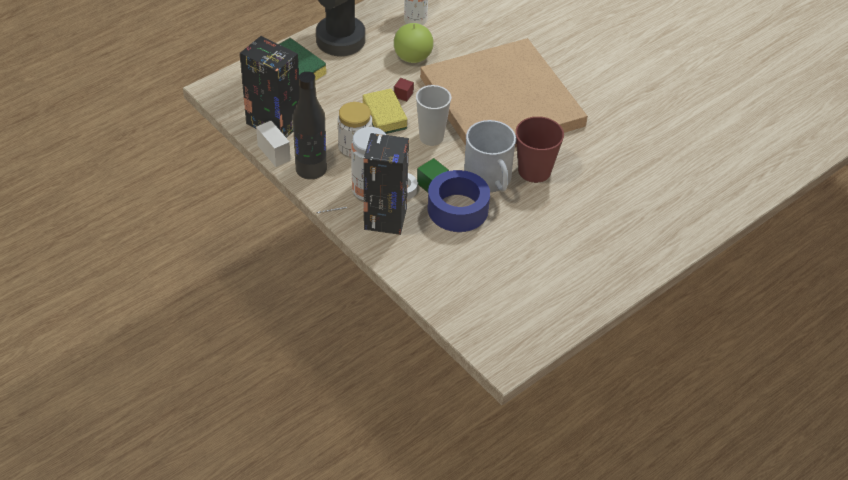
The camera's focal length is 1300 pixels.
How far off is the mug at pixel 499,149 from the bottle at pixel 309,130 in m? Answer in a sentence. The distance from the bottle at pixel 309,130 to the mug at pixel 499,149 is 0.37 m.
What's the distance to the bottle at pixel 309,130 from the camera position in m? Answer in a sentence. Relative to the camera, the bottle at pixel 309,130 sits at a depth of 2.38 m.
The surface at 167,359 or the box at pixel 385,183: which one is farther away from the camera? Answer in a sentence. Out of the surface at 167,359 and the box at pixel 385,183, the one further from the camera is the surface at 167,359.
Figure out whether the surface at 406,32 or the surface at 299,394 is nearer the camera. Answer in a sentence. Of the surface at 406,32 and the surface at 299,394, the one nearer the lens is the surface at 406,32.
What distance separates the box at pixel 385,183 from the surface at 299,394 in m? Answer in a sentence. The vector from the box at pixel 385,183 to the surface at 299,394 has a length of 0.92 m.
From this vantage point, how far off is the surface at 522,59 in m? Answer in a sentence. The depth of the surface at 522,59 is 2.68 m.
